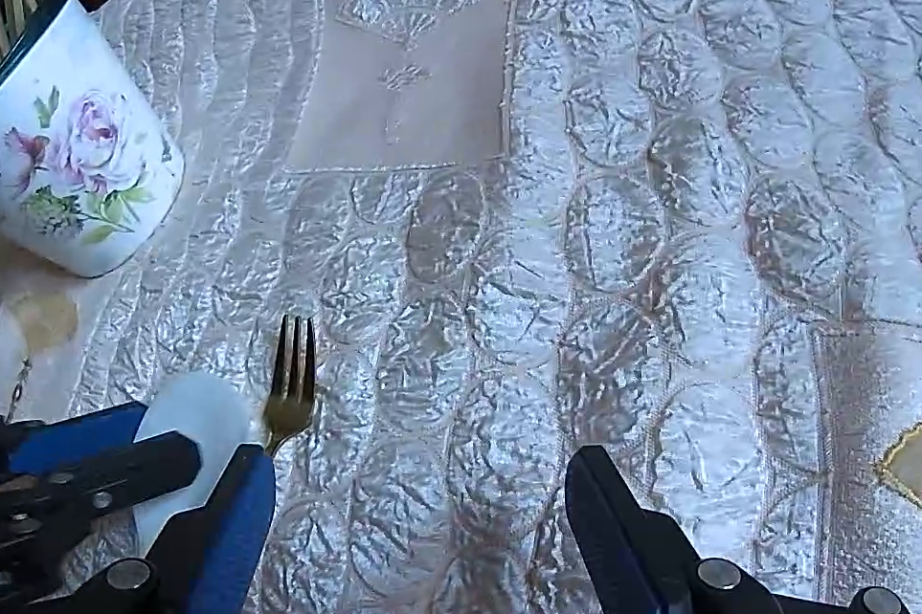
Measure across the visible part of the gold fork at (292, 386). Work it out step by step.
True size ≈ 4.2 cm
Endpoints: (282, 442), (306, 318)
Apparent size = √((306 − 282)² + (442 − 318)²) = 126 px
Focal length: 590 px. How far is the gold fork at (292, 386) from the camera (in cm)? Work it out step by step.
Depth = focal length × true size / apparent size = 590 × 4.2 / 126 = 19.7 cm
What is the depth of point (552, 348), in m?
0.16
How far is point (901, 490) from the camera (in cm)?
9.7
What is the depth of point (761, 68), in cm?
16.7
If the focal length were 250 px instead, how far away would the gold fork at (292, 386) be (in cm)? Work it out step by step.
Depth = focal length × true size / apparent size = 250 × 4.2 / 126 = 8.3 cm
